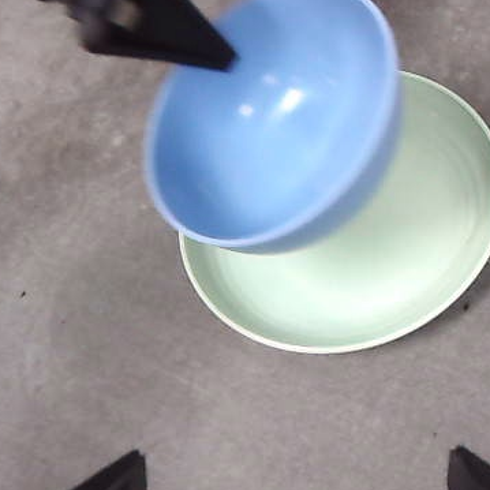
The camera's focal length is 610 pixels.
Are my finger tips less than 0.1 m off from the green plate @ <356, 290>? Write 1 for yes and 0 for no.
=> 0
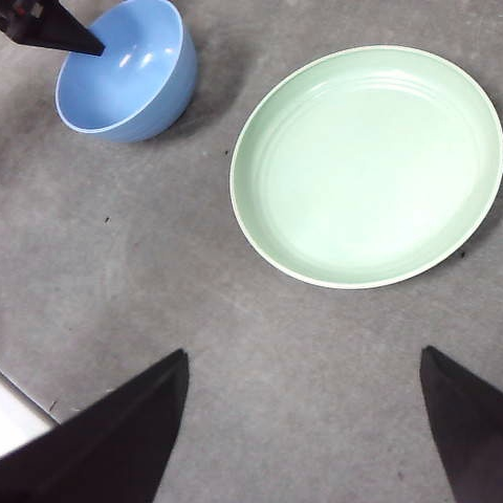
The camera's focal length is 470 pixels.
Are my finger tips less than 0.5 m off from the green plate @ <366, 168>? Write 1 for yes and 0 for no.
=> 1
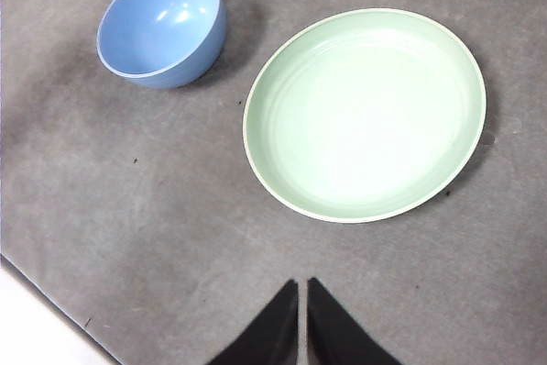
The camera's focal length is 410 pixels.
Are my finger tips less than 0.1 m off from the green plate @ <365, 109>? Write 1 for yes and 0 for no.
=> 0
